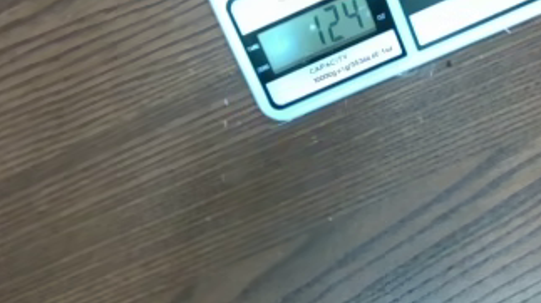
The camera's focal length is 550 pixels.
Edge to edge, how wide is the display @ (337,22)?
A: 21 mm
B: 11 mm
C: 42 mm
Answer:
A
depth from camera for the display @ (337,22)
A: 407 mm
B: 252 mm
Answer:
B
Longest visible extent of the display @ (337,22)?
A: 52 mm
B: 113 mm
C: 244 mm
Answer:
A
